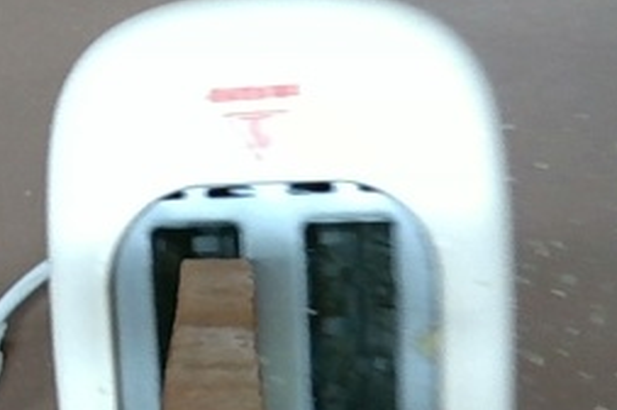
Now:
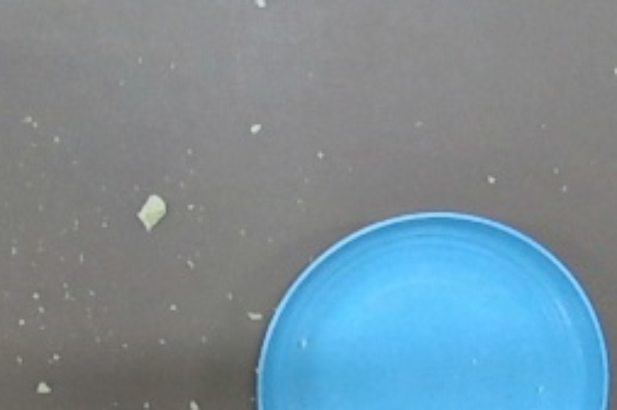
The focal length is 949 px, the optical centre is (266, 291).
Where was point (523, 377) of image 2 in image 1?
out of view
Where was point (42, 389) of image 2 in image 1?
out of view
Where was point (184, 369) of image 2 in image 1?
out of view
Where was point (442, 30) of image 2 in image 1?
out of view
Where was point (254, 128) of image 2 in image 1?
out of view
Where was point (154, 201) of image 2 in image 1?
out of view
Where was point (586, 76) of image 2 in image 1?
out of view
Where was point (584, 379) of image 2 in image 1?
out of view
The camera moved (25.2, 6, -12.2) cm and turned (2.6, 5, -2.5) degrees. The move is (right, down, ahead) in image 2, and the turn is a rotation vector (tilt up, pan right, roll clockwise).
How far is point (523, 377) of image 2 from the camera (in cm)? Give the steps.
Match in image 1: out of view, so can't triangulate
Depth by eye ≈ 55.0 cm
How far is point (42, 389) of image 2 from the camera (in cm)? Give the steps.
Match in image 1: out of view, so can't triangulate
Depth by eye ≈ 55.7 cm
